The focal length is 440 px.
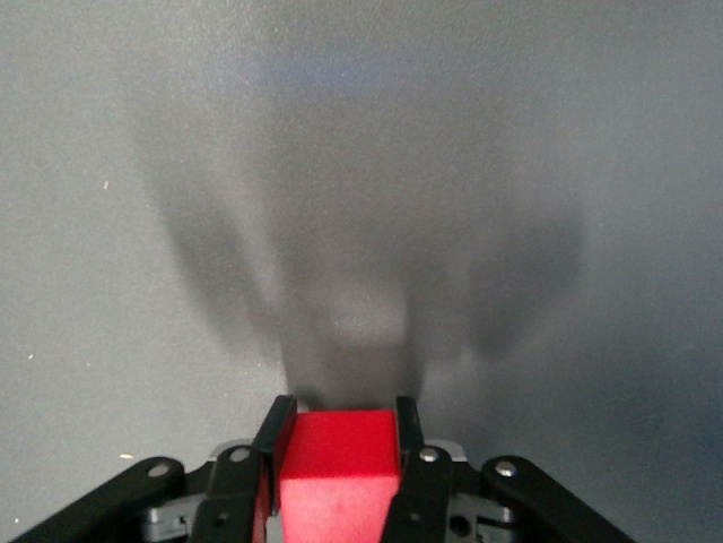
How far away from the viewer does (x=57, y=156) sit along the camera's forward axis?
0.451 ft

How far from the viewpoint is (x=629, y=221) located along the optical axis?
0.487 ft

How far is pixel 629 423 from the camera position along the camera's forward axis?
6.74 inches

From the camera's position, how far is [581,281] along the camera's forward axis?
15.4cm

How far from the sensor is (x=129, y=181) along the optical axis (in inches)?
5.53

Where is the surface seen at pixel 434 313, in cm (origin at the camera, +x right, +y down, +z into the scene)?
(2.5, 1.4, 15.6)

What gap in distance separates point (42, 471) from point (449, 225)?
182mm

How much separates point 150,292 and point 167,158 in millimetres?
46

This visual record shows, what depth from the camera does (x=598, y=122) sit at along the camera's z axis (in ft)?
0.458

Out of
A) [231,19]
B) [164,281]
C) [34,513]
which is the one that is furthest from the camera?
[34,513]

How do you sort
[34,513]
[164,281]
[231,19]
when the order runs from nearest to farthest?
1. [231,19]
2. [164,281]
3. [34,513]

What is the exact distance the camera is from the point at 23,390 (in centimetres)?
15.9

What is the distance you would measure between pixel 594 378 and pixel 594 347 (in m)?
0.013

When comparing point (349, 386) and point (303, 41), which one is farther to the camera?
point (349, 386)

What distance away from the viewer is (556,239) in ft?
0.491

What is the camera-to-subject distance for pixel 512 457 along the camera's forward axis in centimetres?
11.1

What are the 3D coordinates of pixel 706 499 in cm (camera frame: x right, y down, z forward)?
(14.4, 9.5, 18.2)

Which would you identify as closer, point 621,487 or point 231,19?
point 231,19

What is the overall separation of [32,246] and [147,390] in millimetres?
63

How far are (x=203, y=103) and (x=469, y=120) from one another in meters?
0.083

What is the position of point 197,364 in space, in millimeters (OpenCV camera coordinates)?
(-61, 33, 159)

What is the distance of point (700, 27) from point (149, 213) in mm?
182
